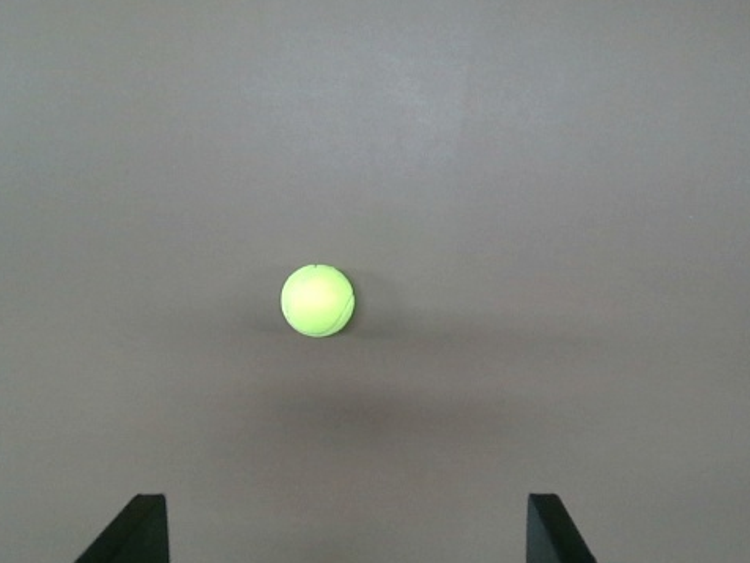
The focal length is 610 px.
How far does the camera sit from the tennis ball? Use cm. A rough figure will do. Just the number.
53

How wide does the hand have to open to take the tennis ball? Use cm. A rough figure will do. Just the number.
6

